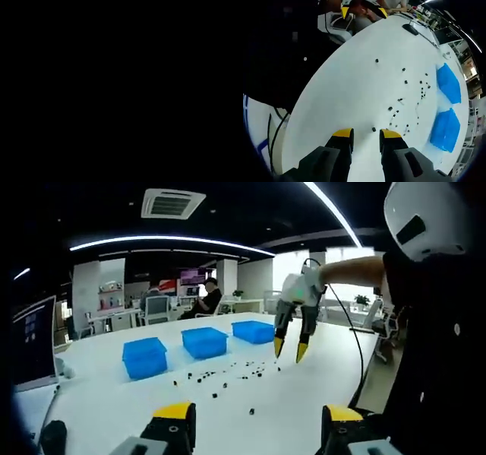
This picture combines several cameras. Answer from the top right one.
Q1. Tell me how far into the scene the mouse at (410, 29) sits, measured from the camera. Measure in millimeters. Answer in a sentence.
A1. In camera coordinates, the mouse at (410, 29) has a depth of 289 millimeters.

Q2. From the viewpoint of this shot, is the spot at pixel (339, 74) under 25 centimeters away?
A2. yes

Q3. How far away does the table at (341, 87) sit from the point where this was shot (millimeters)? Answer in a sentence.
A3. The table at (341, 87) sits 166 millimeters from the camera.

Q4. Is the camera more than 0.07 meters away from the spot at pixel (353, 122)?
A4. yes

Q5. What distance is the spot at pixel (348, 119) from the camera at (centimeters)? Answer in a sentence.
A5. The spot at pixel (348, 119) is at a depth of 14.9 centimeters.

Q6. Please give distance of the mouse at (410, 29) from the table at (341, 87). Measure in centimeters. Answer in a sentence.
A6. Measured in 3D, the distance from the mouse at (410, 29) to the table at (341, 87) is 45.6 centimeters.

